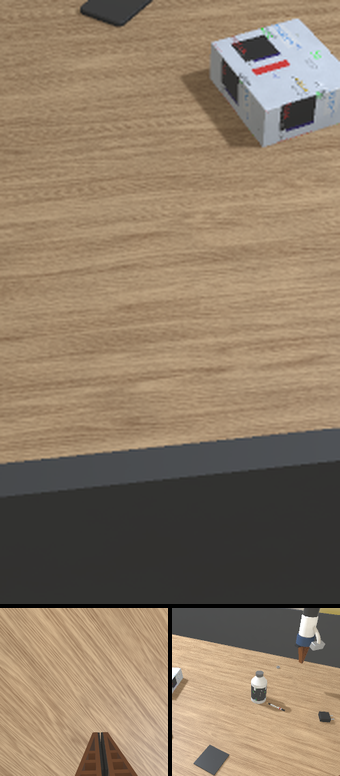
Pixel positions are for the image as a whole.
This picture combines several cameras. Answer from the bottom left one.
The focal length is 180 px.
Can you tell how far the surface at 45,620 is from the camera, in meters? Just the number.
0.20

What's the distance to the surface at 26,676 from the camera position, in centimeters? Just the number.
22

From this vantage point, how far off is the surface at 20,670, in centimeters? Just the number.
21

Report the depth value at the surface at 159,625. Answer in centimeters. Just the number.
20

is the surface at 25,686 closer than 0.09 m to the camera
No.

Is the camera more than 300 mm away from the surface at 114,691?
No.

